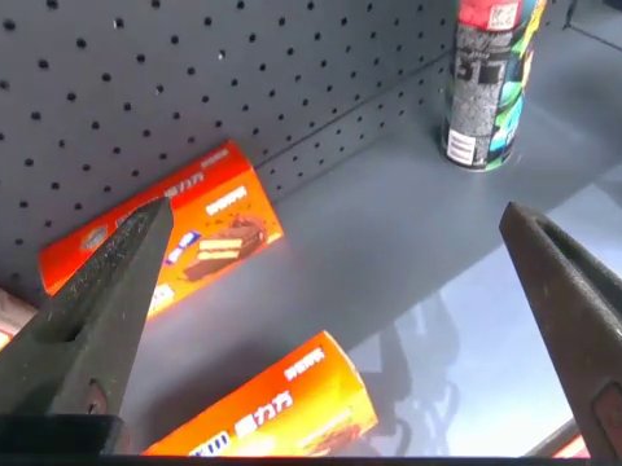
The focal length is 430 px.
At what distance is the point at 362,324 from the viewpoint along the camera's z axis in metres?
0.339

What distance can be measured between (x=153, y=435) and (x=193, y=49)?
0.929 ft

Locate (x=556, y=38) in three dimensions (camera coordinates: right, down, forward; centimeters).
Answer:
(27.7, -22.0, 48.4)

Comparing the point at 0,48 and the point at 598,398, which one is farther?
the point at 0,48

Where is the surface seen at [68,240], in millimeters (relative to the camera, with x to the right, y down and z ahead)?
(-186, 6, 319)

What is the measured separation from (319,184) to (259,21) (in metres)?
0.172

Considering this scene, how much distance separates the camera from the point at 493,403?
29.0 centimetres

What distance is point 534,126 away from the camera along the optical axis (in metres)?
0.418

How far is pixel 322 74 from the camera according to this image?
0.353m

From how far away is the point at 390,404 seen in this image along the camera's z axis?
0.301 metres

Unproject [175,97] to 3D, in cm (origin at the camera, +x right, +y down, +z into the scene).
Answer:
(-9.6, -9.6, 30.1)

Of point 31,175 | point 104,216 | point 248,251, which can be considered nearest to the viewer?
point 31,175

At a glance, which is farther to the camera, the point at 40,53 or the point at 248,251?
the point at 248,251

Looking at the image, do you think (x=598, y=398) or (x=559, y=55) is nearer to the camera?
(x=598, y=398)

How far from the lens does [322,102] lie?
37.3 cm

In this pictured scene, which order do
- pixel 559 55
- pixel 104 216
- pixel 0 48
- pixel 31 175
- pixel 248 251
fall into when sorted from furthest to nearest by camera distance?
pixel 559 55, pixel 248 251, pixel 104 216, pixel 31 175, pixel 0 48

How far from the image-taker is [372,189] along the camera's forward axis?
41.2 cm

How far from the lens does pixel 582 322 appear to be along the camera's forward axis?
0.084m

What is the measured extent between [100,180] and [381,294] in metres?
0.236

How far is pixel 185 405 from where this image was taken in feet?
1.068

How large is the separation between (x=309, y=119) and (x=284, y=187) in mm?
73

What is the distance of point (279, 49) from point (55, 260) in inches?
9.06

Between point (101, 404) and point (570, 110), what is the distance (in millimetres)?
479
